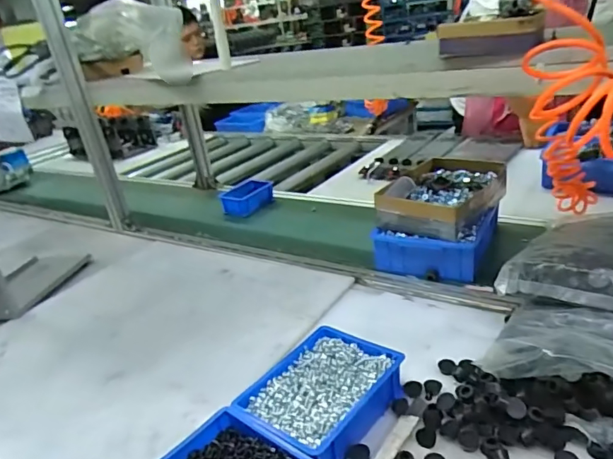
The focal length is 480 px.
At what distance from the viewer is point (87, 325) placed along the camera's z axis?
3.162ft

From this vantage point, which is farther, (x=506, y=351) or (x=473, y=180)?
(x=473, y=180)

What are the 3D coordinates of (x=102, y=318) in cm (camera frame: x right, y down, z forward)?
(-40.6, 17.9, 97.1)

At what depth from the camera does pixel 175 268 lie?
110.9 cm

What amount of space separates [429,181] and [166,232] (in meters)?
0.784

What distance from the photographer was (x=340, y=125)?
7.476 ft

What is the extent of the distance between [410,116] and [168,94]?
1.757 m

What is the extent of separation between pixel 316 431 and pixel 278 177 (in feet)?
4.800

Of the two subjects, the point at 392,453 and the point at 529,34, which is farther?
the point at 529,34

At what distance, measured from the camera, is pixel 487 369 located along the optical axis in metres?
0.626

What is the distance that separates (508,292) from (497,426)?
0.642 feet

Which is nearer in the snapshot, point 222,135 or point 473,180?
point 473,180

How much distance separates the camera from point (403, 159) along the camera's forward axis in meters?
1.569

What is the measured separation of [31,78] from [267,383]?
4.168 feet

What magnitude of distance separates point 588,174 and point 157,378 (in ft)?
3.483

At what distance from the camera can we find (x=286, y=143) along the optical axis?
2262 millimetres

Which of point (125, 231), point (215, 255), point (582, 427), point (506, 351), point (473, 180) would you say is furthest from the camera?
point (125, 231)

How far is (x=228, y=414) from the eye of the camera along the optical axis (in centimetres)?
59.9

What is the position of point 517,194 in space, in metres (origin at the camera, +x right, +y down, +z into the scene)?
(0.536, -0.088, 1.208)

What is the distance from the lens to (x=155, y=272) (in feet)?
3.560

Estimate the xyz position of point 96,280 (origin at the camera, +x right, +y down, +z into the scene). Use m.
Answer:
(-0.475, 0.117, 1.108)

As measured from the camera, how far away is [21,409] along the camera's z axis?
0.728m

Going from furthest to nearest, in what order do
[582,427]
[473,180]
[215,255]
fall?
[215,255] → [473,180] → [582,427]
